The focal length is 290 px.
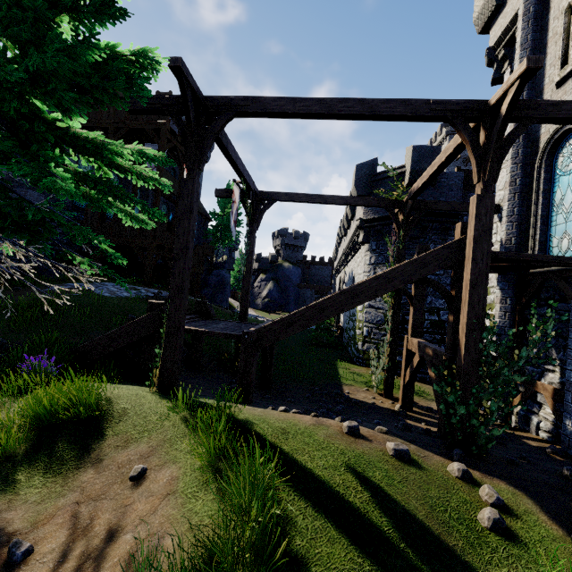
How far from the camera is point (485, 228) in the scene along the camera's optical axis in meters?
5.55

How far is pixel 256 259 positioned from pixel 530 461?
57.1 m

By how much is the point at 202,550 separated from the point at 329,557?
1.22 metres

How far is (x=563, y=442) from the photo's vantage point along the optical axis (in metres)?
6.62

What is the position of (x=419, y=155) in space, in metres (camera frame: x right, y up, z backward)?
(6.49, 6.32, -13.89)

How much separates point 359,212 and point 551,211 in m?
10.3

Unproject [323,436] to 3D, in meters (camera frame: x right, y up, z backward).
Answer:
(0.61, -2.40, -4.56)

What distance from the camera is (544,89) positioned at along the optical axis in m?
9.09

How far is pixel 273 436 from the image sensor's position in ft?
14.4

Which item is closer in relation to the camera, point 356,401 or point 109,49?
point 109,49

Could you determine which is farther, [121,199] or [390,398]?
[390,398]

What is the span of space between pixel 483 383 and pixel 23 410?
8043 millimetres

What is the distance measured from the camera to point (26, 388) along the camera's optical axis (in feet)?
19.1

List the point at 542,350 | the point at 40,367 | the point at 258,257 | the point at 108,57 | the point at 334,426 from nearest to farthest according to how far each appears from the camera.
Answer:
the point at 108,57 < the point at 334,426 < the point at 542,350 < the point at 40,367 < the point at 258,257

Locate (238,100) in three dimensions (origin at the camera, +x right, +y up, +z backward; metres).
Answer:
(-1.04, 4.05, -6.24)

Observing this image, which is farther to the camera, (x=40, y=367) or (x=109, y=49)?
(x=40, y=367)

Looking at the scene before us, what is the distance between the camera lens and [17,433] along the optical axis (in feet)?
14.7

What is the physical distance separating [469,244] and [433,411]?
22.5 feet

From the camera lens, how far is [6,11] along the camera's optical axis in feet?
9.88

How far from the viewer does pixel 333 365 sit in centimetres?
1563

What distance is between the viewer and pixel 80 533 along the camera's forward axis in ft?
10.3

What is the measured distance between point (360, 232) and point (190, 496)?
1593cm

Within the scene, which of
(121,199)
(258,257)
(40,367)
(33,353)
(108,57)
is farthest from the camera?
(258,257)
